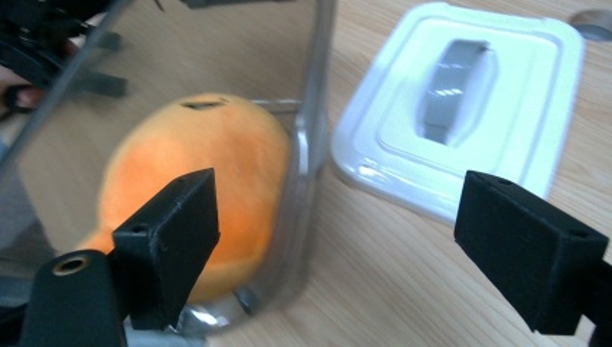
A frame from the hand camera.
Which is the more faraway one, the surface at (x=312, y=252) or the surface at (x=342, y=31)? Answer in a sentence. Ranking the surface at (x=312, y=252) and the surface at (x=342, y=31) by depth, the farther comes out as the surface at (x=342, y=31).
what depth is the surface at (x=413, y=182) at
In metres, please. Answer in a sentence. The camera's distance to the surface at (x=413, y=182) comes out to 0.255 meters.
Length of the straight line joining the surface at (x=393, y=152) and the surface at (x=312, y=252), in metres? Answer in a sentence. The vector from the surface at (x=393, y=152) to the surface at (x=312, y=252) has a length of 0.110 meters.
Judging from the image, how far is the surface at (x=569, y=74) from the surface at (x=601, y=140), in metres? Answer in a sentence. Between the surface at (x=569, y=74) and the surface at (x=601, y=140), the distance is 0.065 meters.
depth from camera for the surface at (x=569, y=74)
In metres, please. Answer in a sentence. The z-distance from the camera to the surface at (x=569, y=74) is 0.271 meters.
